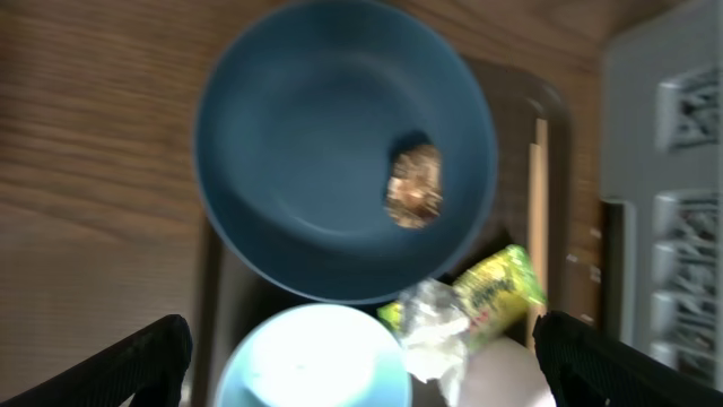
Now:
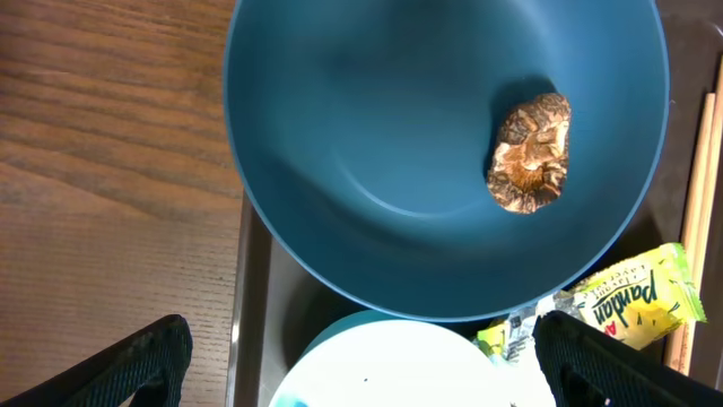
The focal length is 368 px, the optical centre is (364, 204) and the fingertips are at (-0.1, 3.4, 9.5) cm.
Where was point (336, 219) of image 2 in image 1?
[276, 237]
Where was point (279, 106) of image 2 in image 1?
[232, 155]
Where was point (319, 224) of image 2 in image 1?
[263, 240]
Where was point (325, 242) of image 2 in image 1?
[268, 252]
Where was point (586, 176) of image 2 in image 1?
[453, 201]
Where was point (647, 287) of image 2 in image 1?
[508, 281]
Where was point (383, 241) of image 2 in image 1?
[313, 253]
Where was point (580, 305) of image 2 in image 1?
[461, 297]
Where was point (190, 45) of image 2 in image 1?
[160, 109]
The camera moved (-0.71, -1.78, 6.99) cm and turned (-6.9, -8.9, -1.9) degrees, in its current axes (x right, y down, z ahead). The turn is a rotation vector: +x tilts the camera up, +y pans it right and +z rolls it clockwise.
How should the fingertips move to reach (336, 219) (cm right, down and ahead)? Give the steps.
In image 1: (276, 237)
Lens distortion: small
Corrected for the turn = (276, 237) rotated by (6.9, 8.9, 1.9) degrees = (335, 190)
Shift in y = 190 - 219 = -29 px
Pixels from centre = 190 - 204 = -14 px
Depth = (focal length * move down - pixels from centre * move ahead) / shift = (368 * (-1.78) - (-14) * 6.99) / (-29) = (-655.04 - (-97.86)) / (-29) = -557.18 / (-29) = 19.2 cm
Right of the camera = (x - centre x) * depth / focal length = (336 - 364) * 19.2 / 368 = -1.5 cm
Down from the camera = (y - centre y) * depth / focal length = (219 - 204) * 19.2 / 368 = 0.8 cm
From the fingertips = (right, down, depth) - fingertips = (-1.5, 0.8, 19.2) - (-0.1, 3.4, 9.5) = (-1.4, -2.6, 9.7) cm
Between the fingers? no
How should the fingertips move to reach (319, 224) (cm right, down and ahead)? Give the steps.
In image 1: (263, 240)
Lens distortion: small
Corrected for the turn = (263, 240) rotated by (6.9, 8.9, 1.9) degrees = (322, 193)
Shift in y = 193 - 224 = -31 px
Pixels from centre = 193 - 204 = -11 px
Depth = (focal length * move down - pixels from centre * move ahead) / shift = (368 * (-1.78) - (-11) * 6.99) / (-31) = (-655.04 - (-76.89)) / (-31) = -578.15 / (-31) = 18.6 cm
Right of the camera = (x - centre x) * depth / focal length = (319 - 364) * 18.6 / 368 = -2.3 cm
Down from the camera = (y - centre y) * depth / focal length = (224 - 204) * 18.6 / 368 = 1.0 cm
From the fingertips = (right, down, depth) - fingertips = (-2.3, 1.0, 18.6) - (-0.1, 3.4, 9.5) = (-2.2, -2.4, 9.1) cm
Between the fingers? no
